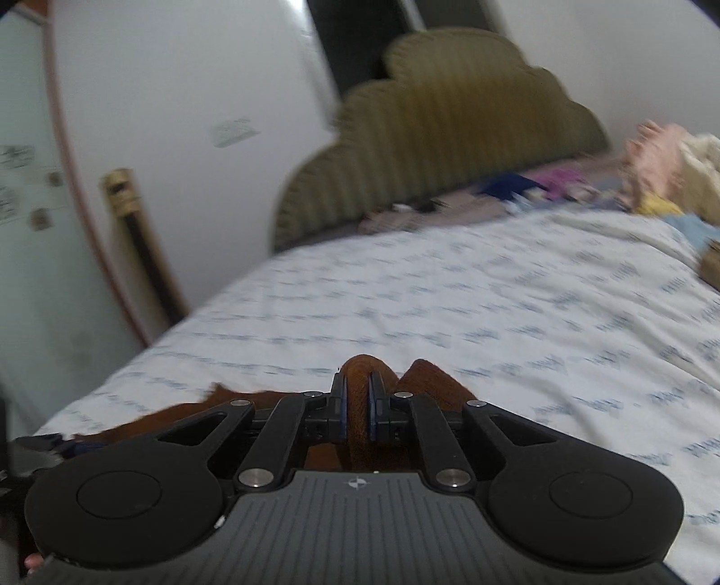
In the depth comparison of point column 211, row 380 and point column 439, row 438, the closer one is point column 439, row 438.
Point column 511, row 204 has a depth from the camera of 37.2 inches.
Of point column 277, row 321 and point column 413, row 249, the one nearer the lens is point column 277, row 321.
Point column 314, row 408 and point column 287, row 278 differ in depth, and the closer of them is point column 314, row 408.
The straight-line distance between point column 314, row 408 and point column 287, row 278 is 25.9 inches.
In the real scene, point column 277, row 321 and point column 211, row 380 are separated by 6.3 inches, point to point.
Point column 413, row 249 lies at a distance from point column 439, row 438 of about 24.3 inches.
